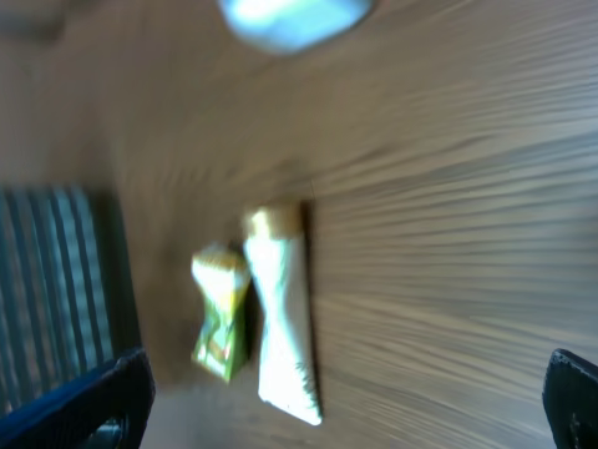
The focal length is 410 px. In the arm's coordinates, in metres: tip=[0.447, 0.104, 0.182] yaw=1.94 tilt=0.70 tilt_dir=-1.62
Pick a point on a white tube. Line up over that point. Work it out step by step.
White tube: at (273, 223)
Spot straight below the gripper: (539, 241)
Error right in the picture ≈ -0.194 m
Error up in the picture ≈ -0.005 m (measured parallel to the ground, though from here the point appears above the landing spot)
Picture right, in the arm's axes = (cos(yaw), sin(yaw)) = (cos(1.94), sin(1.94)) = (-0.361, 0.933)
Picture up, in the arm's axes = (-sin(yaw), cos(yaw)) = (-0.933, -0.361)
Move = error right × picture right + error up × picture up = -0.194 × (-0.361, 0.933) + (-0.005) × (-0.933, -0.361) = (0.075, -0.179) m
Goal = tip + move = (0.447, 0.104) + (0.075, -0.179) = (0.522, -0.075) m
Distance to move = √(0.075² + (-0.179)²) = 0.194 m
Already lined up (within 0.02 m)? 0.194 ≥ 0.02, so no
